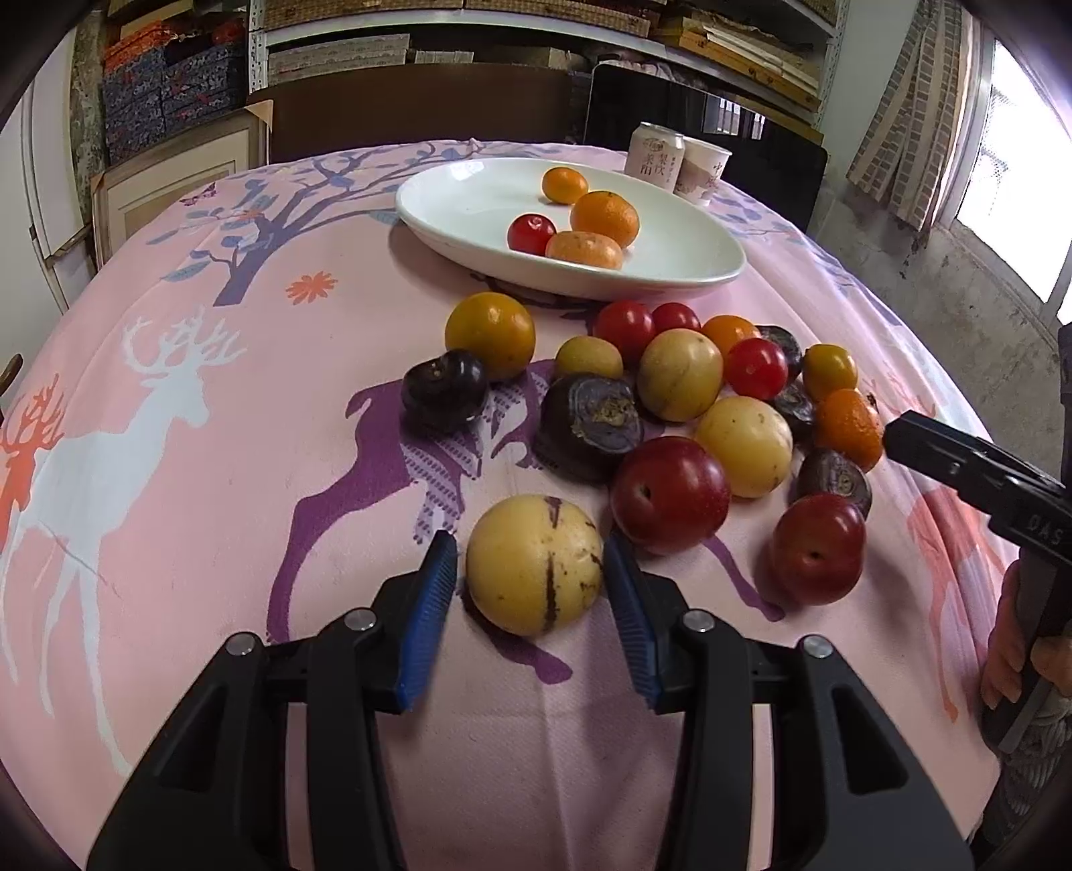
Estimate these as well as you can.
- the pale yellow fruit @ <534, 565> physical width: 4 centimetres
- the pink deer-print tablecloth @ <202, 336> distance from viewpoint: 18 centimetres
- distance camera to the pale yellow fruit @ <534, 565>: 10 centimetres
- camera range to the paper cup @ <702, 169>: 39 centimetres
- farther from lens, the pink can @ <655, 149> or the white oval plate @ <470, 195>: the pink can
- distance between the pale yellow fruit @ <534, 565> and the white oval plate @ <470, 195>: 31 centimetres
